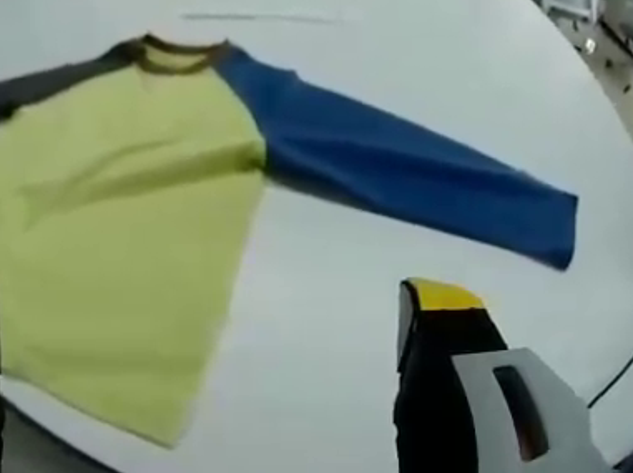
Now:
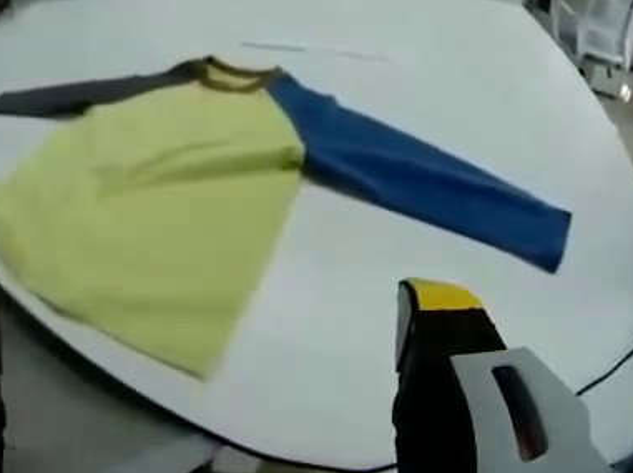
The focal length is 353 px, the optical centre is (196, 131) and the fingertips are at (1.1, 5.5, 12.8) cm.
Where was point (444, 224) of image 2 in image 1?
[437, 225]
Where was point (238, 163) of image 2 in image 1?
[189, 166]
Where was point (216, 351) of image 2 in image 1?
[183, 407]
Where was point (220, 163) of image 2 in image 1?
[167, 167]
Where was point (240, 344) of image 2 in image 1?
[209, 394]
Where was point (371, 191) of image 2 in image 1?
[346, 189]
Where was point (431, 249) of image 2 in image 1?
[424, 254]
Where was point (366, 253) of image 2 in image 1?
[347, 263]
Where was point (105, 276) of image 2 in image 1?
[43, 323]
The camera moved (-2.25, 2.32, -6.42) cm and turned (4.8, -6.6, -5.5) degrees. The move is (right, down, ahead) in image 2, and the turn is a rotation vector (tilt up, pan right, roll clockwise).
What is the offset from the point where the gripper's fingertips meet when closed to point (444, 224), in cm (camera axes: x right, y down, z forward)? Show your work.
Same point in image 1: (437, 225)
Lens distortion: significant, but it mostly cancels in the depth
Without the rotation = (437, 225) rotated by (-4.8, 6.6, 5.5) degrees = (498, 296)
Shift in y = 296 - 224 = 72 px
Pixels from centre = 296 - 131 = 165 px
Depth = (focal length × move down - pixels from centre × move ahead) / shift = (353 × 2.32 - 165 × (-6.42)) / 72 = (818.96 - (-1059.3)) / 72 = 1878.26 / 72 = 26.1 cm
Right of the camera ≈ 23.0 cm
Down from the camera ≈ 8.7 cm
Offset = (right, down, depth) - fingertips = (23.0, 8.7, 26.1) - (1.1, 5.5, 12.8) = (21.9, 3.2, 13.3) cm
Between the fingers? no
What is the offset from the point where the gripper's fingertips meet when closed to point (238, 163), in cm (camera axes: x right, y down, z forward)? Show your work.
Same point in image 1: (189, 166)
Lens distortion: small
Without the rotation = (189, 166) rotated by (-4.8, 6.6, 5.5) degrees = (225, 197)
Shift in y = 197 - 163 = 34 px
Pixels from centre = 197 - 131 = 66 px
Depth = (focal length × move down - pixels from centre × move ahead) / shift = (353 × 2.32 - 66 × (-6.42)) / 34 = (818.96 - (-423.72)) / 34 = 1242.68 / 34 = 36.5 cm
Right of the camera = (x - centre x) × depth / focal length = (238 - 196) × 36.5 / 353 = 4.3 cm
Down from the camera = (y - centre y) × depth / focal length = (163 - 131) × 36.5 / 353 = 3.3 cm
Offset = (right, down, depth) - fingertips = (4.3, 3.3, 36.5) - (1.1, 5.5, 12.8) = (3.2, -2.2, 23.7) cm
Between the fingers? no
